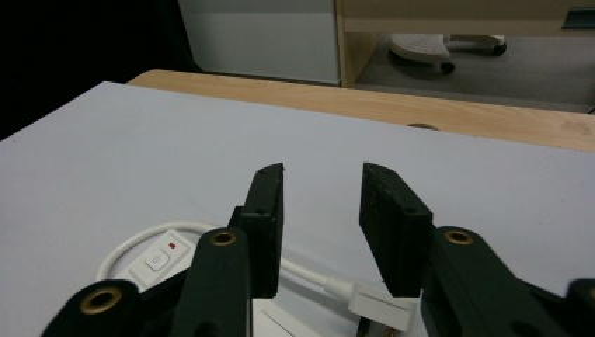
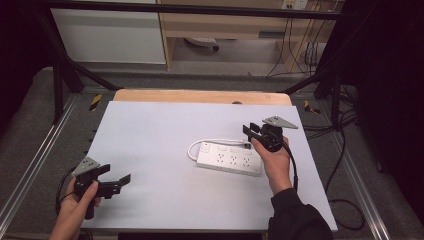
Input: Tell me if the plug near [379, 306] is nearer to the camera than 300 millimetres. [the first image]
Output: yes
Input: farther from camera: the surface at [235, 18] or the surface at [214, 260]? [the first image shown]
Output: the surface at [235, 18]
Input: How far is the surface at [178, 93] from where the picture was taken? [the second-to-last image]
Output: approx. 477 millimetres
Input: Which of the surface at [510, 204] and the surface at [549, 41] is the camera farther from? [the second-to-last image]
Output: the surface at [549, 41]
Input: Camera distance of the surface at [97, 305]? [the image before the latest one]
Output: approx. 54 millimetres
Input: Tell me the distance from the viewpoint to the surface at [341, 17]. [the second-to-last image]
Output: approx. 1303 millimetres
